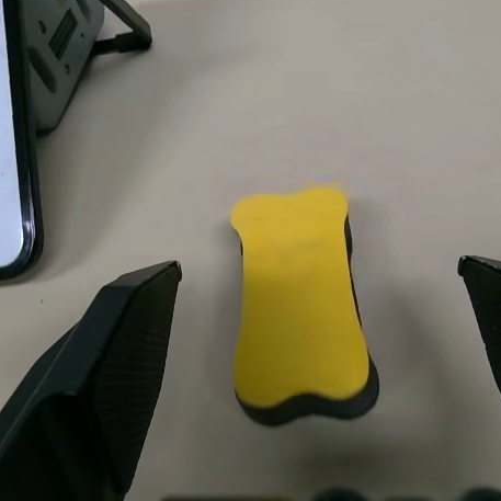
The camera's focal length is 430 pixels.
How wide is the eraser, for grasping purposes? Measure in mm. 29 millimetres.
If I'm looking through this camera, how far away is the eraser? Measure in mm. 111 millimetres.
